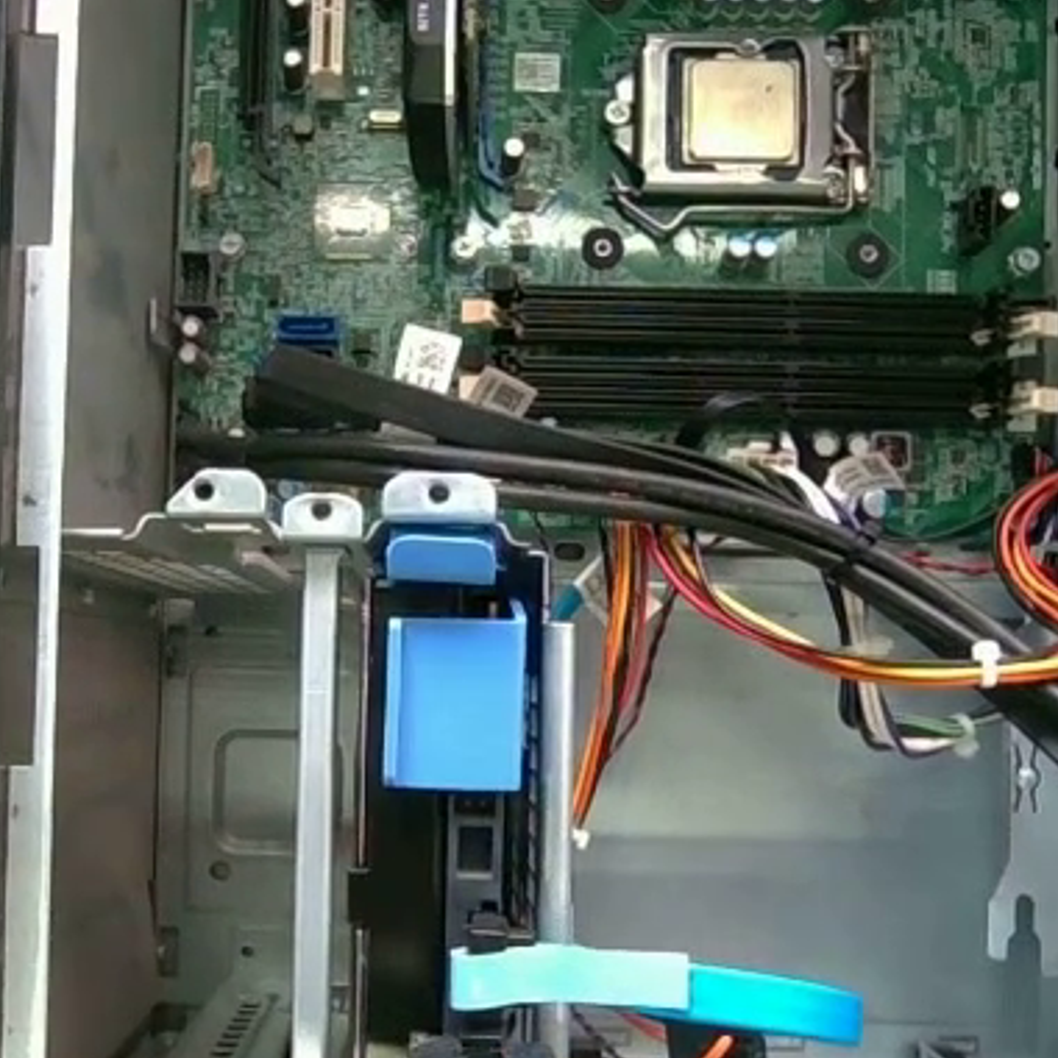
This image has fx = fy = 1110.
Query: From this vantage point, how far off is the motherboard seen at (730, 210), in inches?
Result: about 12.1 inches
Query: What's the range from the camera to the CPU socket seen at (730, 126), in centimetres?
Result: about 30.5 centimetres
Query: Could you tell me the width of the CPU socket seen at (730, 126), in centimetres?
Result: about 5.0 centimetres
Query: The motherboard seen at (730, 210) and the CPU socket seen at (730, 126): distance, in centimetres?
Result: about 2.3 centimetres
